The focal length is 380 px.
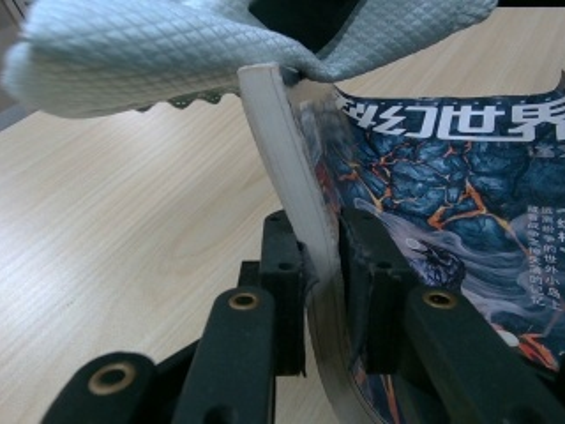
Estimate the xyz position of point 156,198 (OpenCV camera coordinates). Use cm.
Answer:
(-9.4, -1.0, 28.6)

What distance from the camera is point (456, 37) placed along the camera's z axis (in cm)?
39.2

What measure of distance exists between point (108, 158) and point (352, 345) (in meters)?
0.32

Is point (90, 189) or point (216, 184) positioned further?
point (90, 189)

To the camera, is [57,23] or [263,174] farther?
[263,174]

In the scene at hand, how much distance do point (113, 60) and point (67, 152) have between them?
346 mm

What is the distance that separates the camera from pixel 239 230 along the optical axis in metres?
0.24

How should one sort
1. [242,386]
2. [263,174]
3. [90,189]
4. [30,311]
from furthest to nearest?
[90,189] → [263,174] → [30,311] → [242,386]

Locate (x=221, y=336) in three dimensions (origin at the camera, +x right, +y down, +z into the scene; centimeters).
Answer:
(-1.0, 2.0, 6.1)

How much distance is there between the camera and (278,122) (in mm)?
84

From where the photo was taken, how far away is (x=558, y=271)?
0.590ft

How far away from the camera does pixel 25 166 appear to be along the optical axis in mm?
362

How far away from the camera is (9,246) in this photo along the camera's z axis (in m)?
0.28

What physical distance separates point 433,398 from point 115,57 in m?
0.08

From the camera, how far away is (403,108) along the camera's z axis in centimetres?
30.1

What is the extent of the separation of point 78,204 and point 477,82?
1.120 feet

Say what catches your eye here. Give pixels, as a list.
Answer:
- magazine (479, 221)

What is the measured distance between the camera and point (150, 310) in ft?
0.69
